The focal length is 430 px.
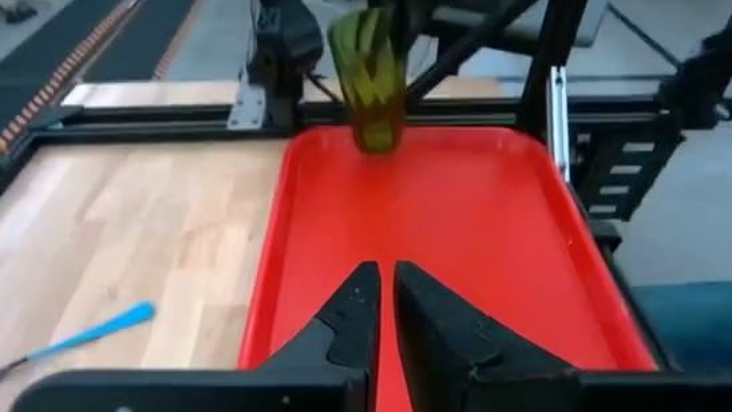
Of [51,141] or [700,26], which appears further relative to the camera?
[700,26]

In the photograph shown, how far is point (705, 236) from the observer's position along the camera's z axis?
165.6 centimetres

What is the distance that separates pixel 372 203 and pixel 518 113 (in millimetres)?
274

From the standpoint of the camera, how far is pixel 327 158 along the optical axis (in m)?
0.608

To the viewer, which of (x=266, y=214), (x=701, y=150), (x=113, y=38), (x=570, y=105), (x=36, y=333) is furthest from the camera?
(x=113, y=38)

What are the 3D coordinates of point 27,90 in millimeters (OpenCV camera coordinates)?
(-1875, -642, 2299)

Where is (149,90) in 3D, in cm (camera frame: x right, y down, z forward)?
(-36.7, -19.6, 71.5)

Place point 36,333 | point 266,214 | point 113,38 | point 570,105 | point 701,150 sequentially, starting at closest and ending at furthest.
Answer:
point 36,333
point 266,214
point 570,105
point 701,150
point 113,38

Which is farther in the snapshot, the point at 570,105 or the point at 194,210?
the point at 570,105

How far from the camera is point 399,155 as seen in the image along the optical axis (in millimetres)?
614

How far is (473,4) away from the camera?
396mm

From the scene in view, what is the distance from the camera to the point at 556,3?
54.8 cm

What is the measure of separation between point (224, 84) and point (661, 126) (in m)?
0.693

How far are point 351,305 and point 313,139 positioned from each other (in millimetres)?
548

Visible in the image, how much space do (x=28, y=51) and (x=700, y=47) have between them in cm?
339.8

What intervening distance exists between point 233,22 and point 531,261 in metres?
3.068

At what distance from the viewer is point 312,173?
58.3cm

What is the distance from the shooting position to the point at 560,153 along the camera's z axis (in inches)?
22.80

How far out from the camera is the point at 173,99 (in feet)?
2.274

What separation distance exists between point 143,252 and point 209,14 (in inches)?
123.01

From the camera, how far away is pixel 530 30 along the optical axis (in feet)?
2.529

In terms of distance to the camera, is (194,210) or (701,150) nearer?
(194,210)

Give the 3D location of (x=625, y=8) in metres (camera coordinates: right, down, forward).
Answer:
(1.967, -1.498, 3.367)
